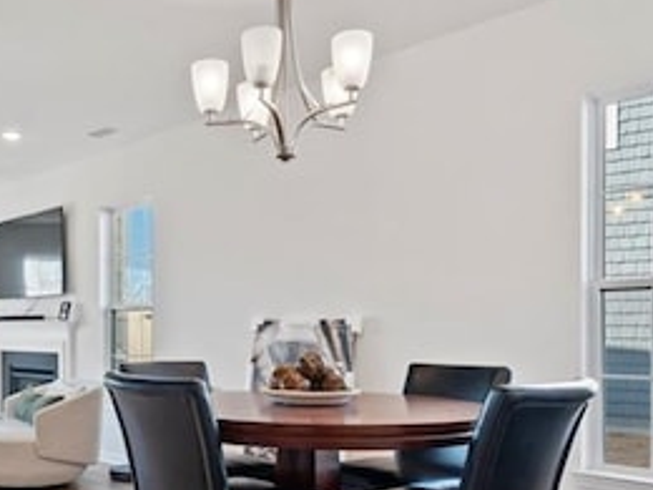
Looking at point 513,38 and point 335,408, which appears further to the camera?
point 513,38

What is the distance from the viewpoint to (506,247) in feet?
12.6

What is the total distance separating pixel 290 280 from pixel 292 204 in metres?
0.47

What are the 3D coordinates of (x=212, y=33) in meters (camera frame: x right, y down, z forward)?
(-0.60, -1.06, 3.81)

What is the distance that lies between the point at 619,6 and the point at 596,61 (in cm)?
23

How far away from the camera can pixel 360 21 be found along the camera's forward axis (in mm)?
3860

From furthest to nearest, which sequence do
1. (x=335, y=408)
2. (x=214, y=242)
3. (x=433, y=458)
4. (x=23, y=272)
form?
1. (x=23, y=272)
2. (x=214, y=242)
3. (x=433, y=458)
4. (x=335, y=408)

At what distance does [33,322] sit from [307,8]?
431cm

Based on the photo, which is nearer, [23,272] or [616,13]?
[616,13]

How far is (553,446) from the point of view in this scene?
2133 millimetres

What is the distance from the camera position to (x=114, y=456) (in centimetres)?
572

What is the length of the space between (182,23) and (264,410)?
2158 mm

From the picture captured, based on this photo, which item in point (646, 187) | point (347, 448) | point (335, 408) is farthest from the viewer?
point (646, 187)

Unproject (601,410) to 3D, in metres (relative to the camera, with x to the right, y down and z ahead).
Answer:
(1.18, 0.77, 3.62)

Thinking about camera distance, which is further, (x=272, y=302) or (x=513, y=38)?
(x=272, y=302)

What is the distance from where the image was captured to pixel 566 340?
3.64m

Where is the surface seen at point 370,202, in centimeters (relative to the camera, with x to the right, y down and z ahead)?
(20, -22, 432)

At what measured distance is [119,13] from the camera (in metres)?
3.46

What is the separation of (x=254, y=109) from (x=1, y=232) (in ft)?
16.7

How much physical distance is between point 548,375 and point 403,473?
106 centimetres

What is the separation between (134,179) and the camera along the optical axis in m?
5.76

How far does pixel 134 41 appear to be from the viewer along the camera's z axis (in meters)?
3.81

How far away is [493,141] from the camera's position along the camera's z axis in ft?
12.9
